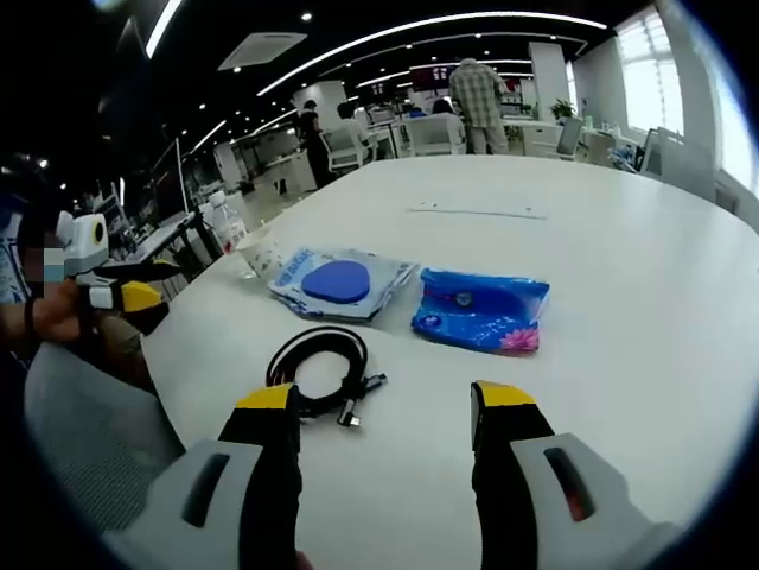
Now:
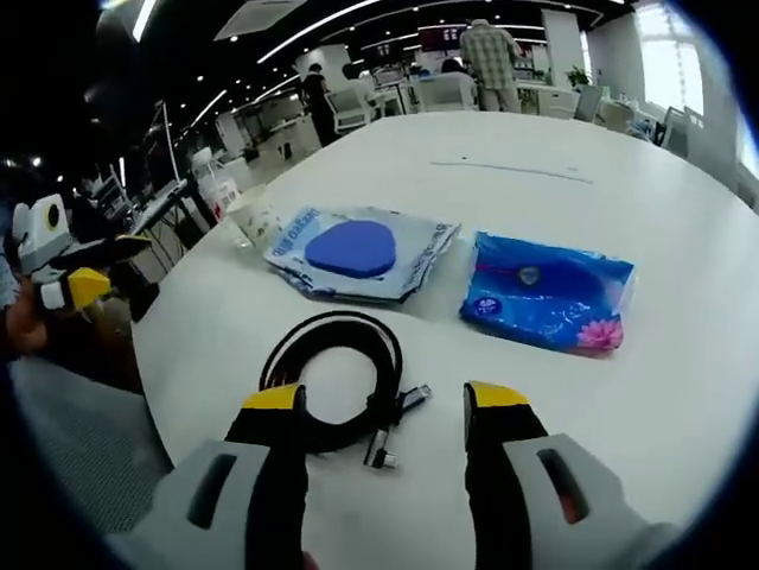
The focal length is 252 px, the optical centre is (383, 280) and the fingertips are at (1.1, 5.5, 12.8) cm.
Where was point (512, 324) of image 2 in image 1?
[448, 334]
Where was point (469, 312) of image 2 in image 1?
[416, 326]
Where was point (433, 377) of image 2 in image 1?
[388, 369]
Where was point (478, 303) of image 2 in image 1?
[424, 319]
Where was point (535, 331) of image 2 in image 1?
[467, 338]
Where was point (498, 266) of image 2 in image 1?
[441, 293]
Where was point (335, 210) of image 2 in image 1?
[324, 252]
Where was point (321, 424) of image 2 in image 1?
[305, 399]
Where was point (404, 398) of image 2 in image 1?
[367, 382]
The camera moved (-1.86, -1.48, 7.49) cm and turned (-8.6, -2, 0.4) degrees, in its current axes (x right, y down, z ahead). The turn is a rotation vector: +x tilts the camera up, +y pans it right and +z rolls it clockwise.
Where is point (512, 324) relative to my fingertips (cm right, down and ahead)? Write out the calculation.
Match in image 1: (448, 334)
Lens distortion: too large to triangulate
Depth: about 15.2 cm
Right of the camera: about 8.7 cm
Down from the camera: about 3.0 cm
Offset = (right, down, depth) - fingertips = (8.7, 3.0, 15.2) - (1.1, 5.5, 12.8) = (7.6, -2.5, 2.4) cm
Would the fingertips close on that exact spot? no
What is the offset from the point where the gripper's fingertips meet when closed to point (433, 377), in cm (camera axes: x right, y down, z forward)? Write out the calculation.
Match in image 1: (388, 369)
Lens distortion: small
Without the rotation = (388, 369) rotated by (8.6, 2, -0.4) degrees = (397, 328)
Parallax in y = 328 - 377 = -49 px
Pixels from centre = 328 - 280 = 48 px
Depth = (focal length * move down - pixels from centre * move ahead) / parallax = (252 * (-1.48) - 48 * 7.49) / (-49) = (-372.96 - 359.52) / (-49) = -732.48 / (-49) = 14.9 cm
Right of the camera: about 3.2 cm
Down from the camera: about 6.1 cm
Offset = (right, down, depth) - fingertips = (3.2, 6.1, 14.9) - (1.1, 5.5, 12.8) = (2.1, 0.6, 2.1) cm
Would the fingertips close on that exact spot? no
